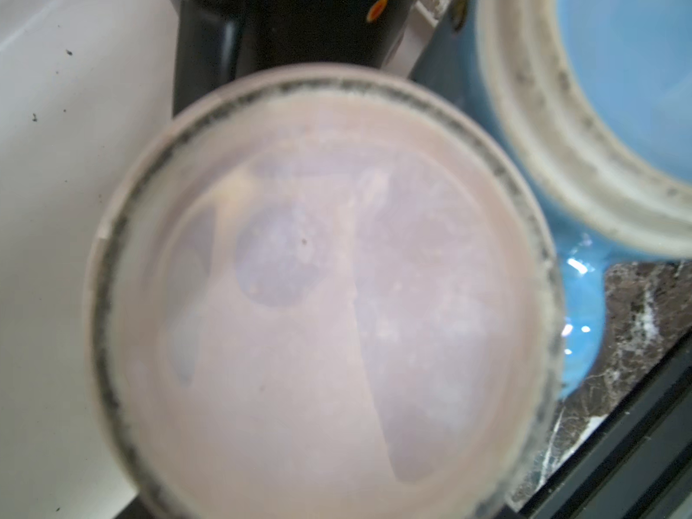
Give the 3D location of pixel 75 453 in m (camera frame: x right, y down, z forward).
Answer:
(-0.140, 0.094, 0.135)

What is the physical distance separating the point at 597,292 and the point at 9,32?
0.272 metres

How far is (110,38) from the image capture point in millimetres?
145

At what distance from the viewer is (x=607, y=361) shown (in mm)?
189

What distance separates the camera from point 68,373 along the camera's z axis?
0.136 meters

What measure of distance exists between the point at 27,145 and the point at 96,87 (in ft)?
0.152

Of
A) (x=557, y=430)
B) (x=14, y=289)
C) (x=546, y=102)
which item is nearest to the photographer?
(x=546, y=102)

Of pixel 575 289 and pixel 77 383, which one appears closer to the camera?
pixel 575 289

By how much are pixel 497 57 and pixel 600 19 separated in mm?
18

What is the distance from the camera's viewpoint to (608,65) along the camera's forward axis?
0.187 feet

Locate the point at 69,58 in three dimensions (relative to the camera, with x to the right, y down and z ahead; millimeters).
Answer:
(-149, -102, 141)

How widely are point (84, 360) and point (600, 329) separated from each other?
0.680ft

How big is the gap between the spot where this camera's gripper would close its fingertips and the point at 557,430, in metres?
0.165

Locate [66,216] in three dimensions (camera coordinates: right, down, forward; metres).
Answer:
(-0.149, -0.022, 0.139)

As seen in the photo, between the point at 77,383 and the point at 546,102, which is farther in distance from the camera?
the point at 77,383

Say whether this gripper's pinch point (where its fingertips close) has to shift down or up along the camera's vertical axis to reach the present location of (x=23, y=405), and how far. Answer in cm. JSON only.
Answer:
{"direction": "down", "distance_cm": 1.9}

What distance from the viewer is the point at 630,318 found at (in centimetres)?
19.3

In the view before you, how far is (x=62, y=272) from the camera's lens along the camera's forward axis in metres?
0.137

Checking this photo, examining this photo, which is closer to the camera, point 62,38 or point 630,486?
point 62,38

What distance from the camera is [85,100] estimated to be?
0.467 feet

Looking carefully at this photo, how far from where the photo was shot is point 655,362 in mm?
194

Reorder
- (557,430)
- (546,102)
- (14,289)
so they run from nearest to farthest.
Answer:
(546,102)
(14,289)
(557,430)

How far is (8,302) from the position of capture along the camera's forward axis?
0.434 feet

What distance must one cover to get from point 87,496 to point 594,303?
22.7 centimetres

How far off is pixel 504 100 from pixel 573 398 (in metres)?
0.193

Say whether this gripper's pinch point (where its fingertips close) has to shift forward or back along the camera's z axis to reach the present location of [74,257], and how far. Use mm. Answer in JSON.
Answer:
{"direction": "forward", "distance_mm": 45}

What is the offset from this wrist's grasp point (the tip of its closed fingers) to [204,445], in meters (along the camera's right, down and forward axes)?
(-0.015, -0.019, -0.042)
